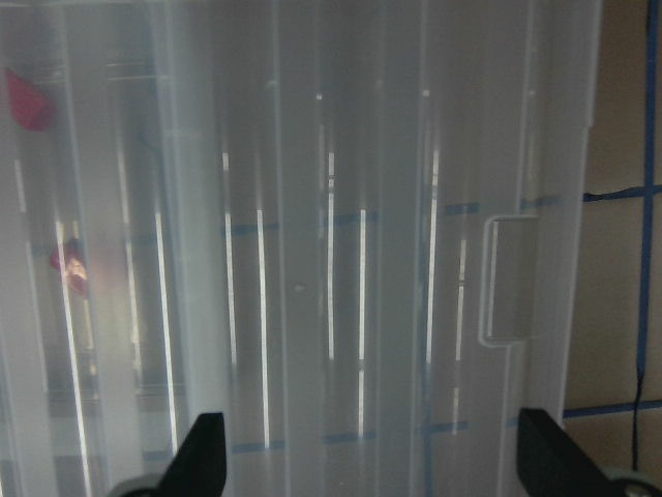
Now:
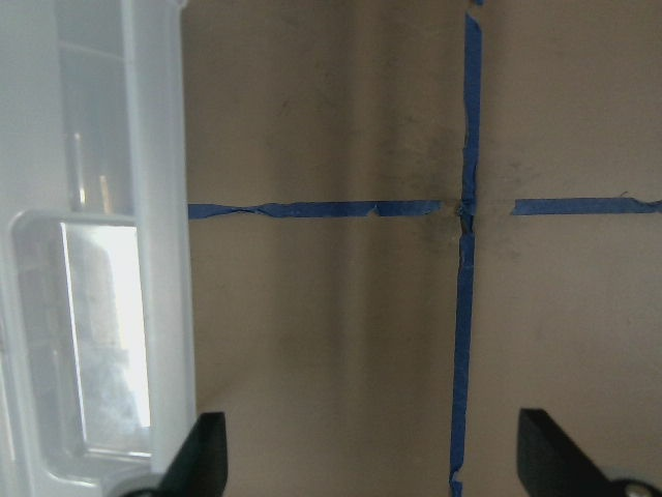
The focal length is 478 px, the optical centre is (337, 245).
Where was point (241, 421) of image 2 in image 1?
[276, 374]
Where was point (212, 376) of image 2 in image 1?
[254, 343]
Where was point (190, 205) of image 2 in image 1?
[234, 226]
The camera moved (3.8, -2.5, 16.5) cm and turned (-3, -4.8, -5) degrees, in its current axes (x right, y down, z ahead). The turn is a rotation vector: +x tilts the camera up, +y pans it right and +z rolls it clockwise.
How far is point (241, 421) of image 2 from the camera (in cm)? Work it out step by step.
In image 1: (276, 374)
Lens distortion: small
Without the rotation = (276, 374) rotated by (3, 4.8, 5) degrees = (307, 343)
Parallax in y = 343 - 421 = -78 px
Pixels from centre = 343 - 245 = 98 px
Depth = (focal length · move down - pixels from centre · move ahead) / parallax = (478 · (-2.5) - 98 · 16.5) / (-78) = (-1195 - 1617) / (-78) = -2812 / (-78) = 36.1 cm
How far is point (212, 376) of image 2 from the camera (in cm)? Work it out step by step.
In image 1: (254, 343)
Lens distortion: small
Without the rotation = (254, 343) rotated by (3, 4.8, 5) degrees = (288, 311)
Parallax in x = 288 - 212 = 76 px
Pixels from centre = 288 - 337 = -49 px
Depth = (focal length · move right - pixels from centre · move ahead) / parallax = (478 · 3.8 - (-49) · 16.5) / 76 = (1816.4 - (-808.5)) / 76 = 2624.9 / 76 = 34.5 cm
